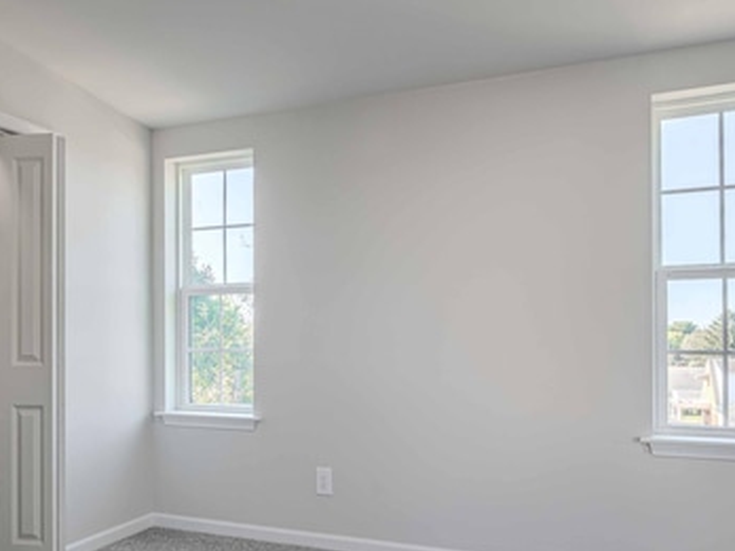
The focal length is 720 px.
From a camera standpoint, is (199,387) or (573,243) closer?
(573,243)

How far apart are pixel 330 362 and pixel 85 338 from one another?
51.5 inches

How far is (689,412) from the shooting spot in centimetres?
329

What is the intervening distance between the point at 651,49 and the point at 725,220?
32.5 inches

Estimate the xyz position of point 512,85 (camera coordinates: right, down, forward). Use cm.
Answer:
(69, -91, 361)

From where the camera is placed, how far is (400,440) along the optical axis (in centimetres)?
369

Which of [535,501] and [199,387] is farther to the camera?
[199,387]

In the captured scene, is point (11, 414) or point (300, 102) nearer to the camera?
point (11, 414)

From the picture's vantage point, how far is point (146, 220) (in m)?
4.29

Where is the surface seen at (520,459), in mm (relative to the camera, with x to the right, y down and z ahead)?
(729, 885, 3438)

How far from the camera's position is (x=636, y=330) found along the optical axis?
10.8 ft

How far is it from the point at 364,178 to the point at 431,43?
2.72 feet

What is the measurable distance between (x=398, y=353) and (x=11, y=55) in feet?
7.66

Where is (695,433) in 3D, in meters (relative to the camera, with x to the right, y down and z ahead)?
(1.46, 0.71, 3.24)

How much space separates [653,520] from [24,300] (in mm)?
3029

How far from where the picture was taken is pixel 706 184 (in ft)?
11.0

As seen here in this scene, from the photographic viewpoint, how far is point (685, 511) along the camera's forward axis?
10.4 ft

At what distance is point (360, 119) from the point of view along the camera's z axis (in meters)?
3.89

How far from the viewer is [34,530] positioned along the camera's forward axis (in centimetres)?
315

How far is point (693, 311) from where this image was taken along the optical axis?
3.32m

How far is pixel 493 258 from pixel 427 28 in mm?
1106
